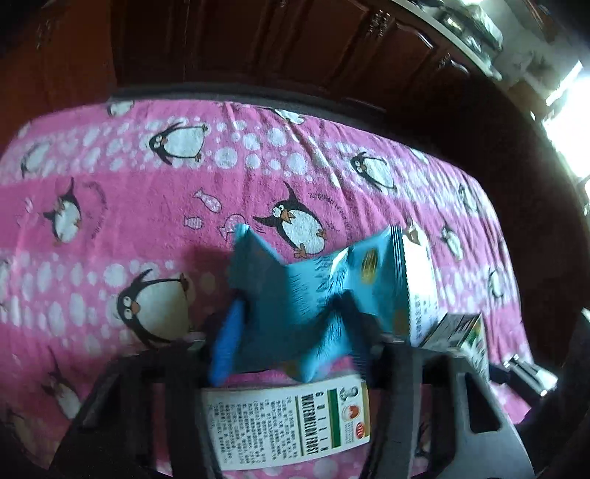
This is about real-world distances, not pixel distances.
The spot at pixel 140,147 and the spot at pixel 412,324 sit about 258 millimeters from each other.
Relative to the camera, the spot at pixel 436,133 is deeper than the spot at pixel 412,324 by 1090 millimeters.
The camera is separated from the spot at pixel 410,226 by 202 millimeters.
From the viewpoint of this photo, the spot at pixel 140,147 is 151 millimeters away.
